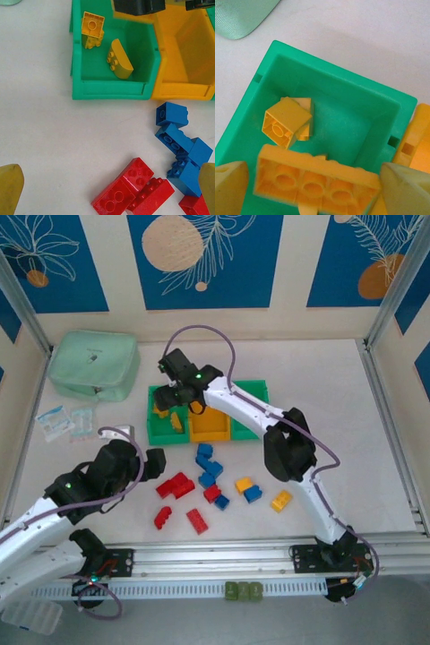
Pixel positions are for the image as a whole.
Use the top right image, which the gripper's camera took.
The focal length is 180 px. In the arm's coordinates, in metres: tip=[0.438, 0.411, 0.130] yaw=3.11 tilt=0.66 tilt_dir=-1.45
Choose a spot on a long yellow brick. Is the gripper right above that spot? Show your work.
Long yellow brick: at (315, 181)
Spot straight below the gripper: (314, 170)
Error right in the picture ≈ 0.001 m
Error up in the picture ≈ -0.004 m
Picture right, in the arm's axes = (cos(yaw), sin(yaw)) = (cos(3.11), sin(3.11)) = (-1.000, 0.032)
Picture up, in the arm's axes = (-sin(yaw), cos(yaw)) = (-0.032, -1.000)
Move = error right * picture right + error up * picture up = 0.001 * (-1.000, 0.032) + (-0.004) * (-0.032, -1.000) = (-0.001, 0.004) m
Target = tip + move = (0.438, 0.411) + (-0.001, 0.004) = (0.437, 0.415) m
Length of the move = sqrt((-0.001)^2 + 0.004^2) = 0.004 m
Lined up (within 0.02 m)? 0.004 < 0.02, so yes
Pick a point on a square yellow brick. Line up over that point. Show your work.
Square yellow brick: at (287, 120)
Spot straight below the gripper: (314, 170)
Error right in the picture ≈ -0.030 m
Error up in the picture ≈ 0.032 m
Picture right, in the arm's axes = (cos(yaw), sin(yaw)) = (cos(3.11), sin(3.11)) = (-1.000, 0.032)
Picture up, in the arm's axes = (-sin(yaw), cos(yaw)) = (-0.032, -1.000)
Move = error right * picture right + error up * picture up = -0.030 * (-1.000, 0.032) + 0.032 * (-0.032, -1.000) = (0.029, -0.033) m
Target = tip + move = (0.438, 0.411) + (0.029, -0.033) = (0.467, 0.378) m
Length of the move = sqrt(0.029^2 + (-0.033)^2) = 0.044 m
Lined up before the move (within 0.02 m)? 0.044 >= 0.02, so no
